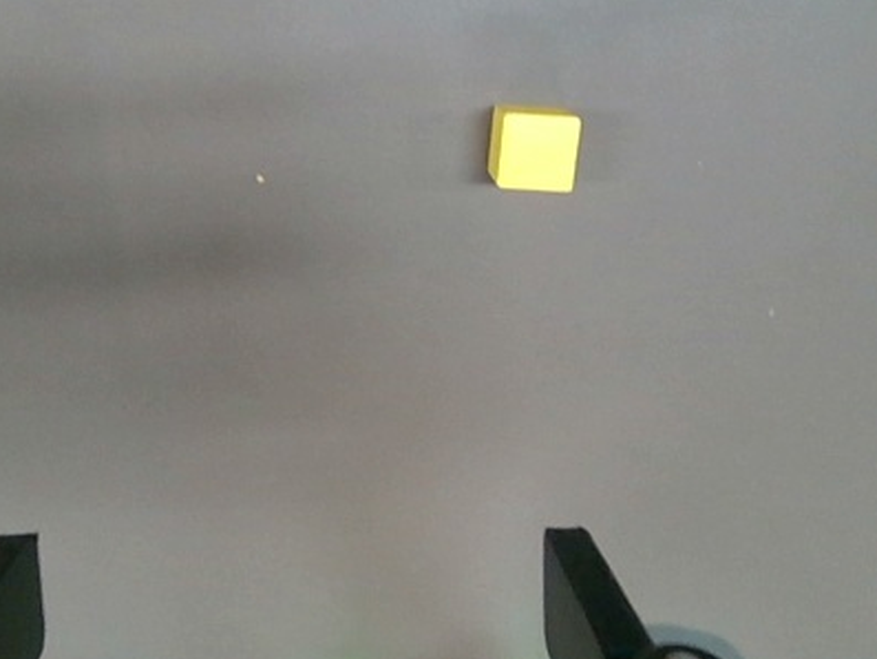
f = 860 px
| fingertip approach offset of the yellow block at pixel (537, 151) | 39.7 centimeters |
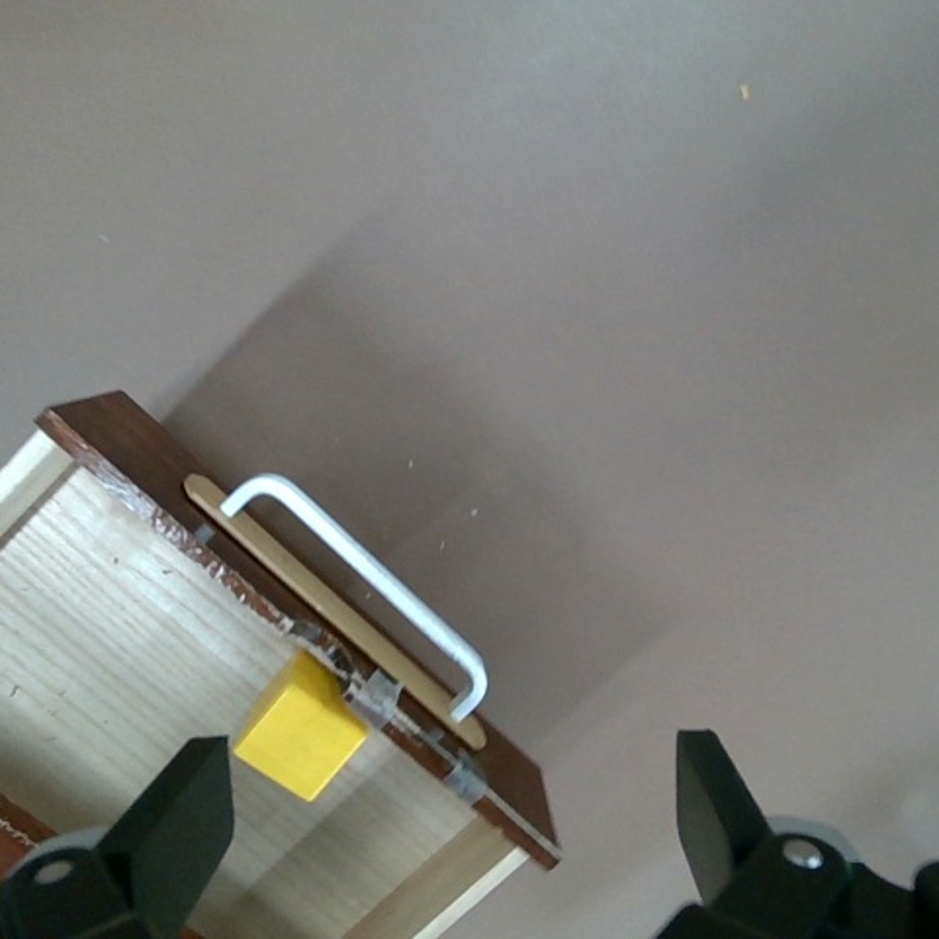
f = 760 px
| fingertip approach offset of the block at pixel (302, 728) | 20.3 centimeters |
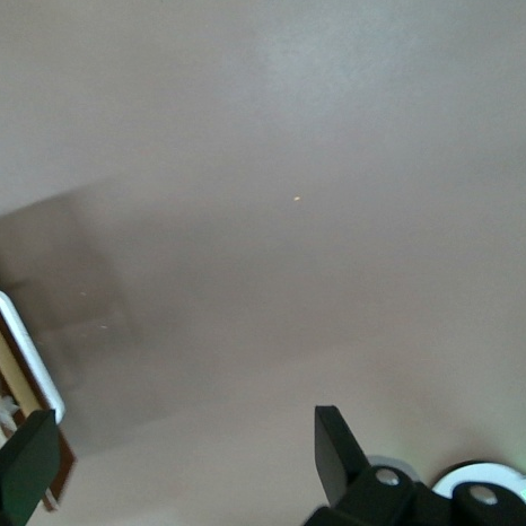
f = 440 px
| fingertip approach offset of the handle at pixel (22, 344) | 29.6 centimeters |
